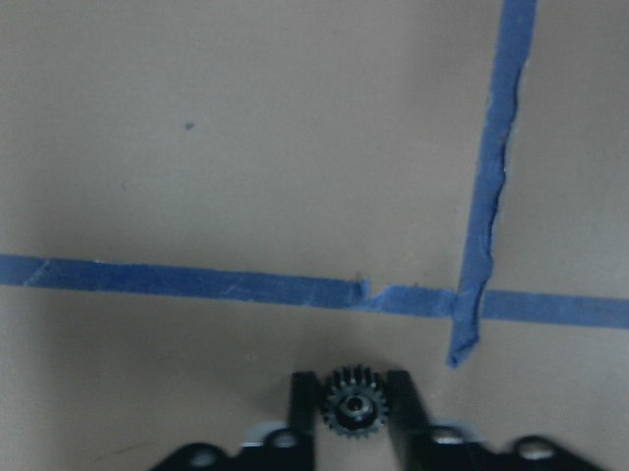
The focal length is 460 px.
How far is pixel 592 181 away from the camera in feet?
0.459

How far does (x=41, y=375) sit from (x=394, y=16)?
0.162m

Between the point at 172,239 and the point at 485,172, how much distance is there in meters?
0.100

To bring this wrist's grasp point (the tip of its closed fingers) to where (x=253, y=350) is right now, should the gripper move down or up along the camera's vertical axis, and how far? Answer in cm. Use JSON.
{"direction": "up", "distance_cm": 2.0}

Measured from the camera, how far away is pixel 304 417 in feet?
0.415

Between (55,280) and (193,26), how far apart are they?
0.091 meters

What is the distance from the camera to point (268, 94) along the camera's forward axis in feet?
0.444

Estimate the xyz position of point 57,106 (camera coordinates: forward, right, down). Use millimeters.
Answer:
(137, -78, -39)

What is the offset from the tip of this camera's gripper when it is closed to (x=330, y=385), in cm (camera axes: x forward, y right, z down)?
(-1.1, -0.8, -0.9)

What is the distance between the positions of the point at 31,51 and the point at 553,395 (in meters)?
0.198

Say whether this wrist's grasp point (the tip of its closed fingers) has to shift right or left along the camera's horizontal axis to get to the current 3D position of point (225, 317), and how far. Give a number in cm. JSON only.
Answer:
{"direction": "left", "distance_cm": 4.2}

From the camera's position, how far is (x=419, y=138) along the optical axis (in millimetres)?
138

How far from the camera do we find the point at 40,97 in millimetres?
136

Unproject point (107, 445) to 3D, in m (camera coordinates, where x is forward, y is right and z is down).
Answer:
(0.160, -0.074, 0.073)

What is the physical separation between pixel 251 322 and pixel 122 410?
0.183 ft

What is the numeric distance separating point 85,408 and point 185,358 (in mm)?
40

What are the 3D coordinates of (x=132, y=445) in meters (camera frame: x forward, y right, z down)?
(0.160, -0.065, 0.073)

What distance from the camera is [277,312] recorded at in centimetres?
14.9

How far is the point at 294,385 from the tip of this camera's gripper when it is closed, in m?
0.026

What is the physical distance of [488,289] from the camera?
147 millimetres

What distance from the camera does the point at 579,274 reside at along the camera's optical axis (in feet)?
0.479

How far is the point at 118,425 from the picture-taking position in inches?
6.22
